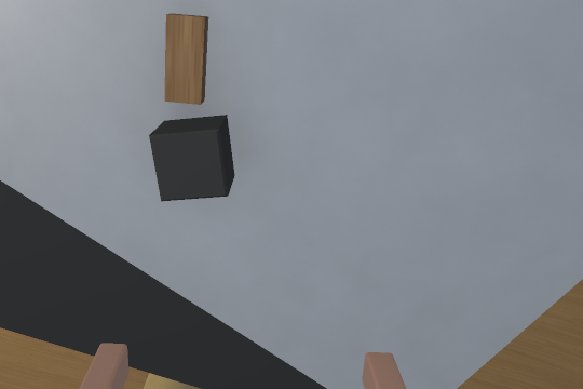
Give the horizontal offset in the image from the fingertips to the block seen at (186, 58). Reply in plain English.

The left/right displacement of the block seen at (186, 58) relative to the tool tip is 3.8 cm to the left.

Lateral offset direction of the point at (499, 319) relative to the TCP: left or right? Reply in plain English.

Relative to the end effector, the point at (499, 319) falls on the right.

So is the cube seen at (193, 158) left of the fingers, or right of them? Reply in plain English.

Horizontally, the cube seen at (193, 158) is offset from the gripper to the left.

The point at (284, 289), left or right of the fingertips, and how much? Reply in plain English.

The off-center distance of the point at (284, 289) from the gripper centerline is 2.4 cm to the right.

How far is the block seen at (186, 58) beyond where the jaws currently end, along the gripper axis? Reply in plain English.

Counting only the direction the gripper points, the block seen at (186, 58) is ahead of the jaw tips by 17.4 cm.

